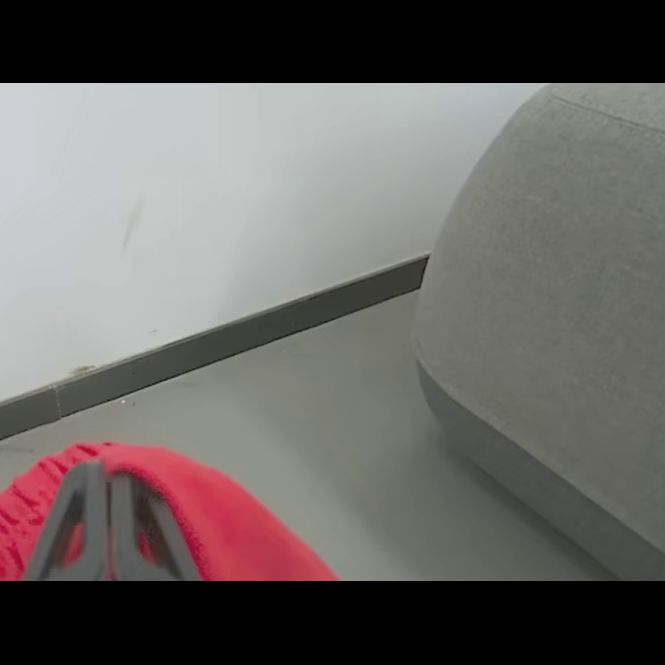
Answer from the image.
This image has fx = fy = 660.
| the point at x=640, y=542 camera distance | 52.4 cm. |
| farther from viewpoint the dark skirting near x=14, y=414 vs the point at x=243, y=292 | The point at x=243, y=292. |
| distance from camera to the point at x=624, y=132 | 49.3 cm. |
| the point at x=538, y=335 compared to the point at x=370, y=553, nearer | The point at x=538, y=335. |
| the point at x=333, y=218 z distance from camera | 83.8 cm. |
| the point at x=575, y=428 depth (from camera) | 53.1 cm. |
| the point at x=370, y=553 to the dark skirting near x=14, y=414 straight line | 39.7 cm. |
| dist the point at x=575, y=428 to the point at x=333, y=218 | 40.6 cm. |
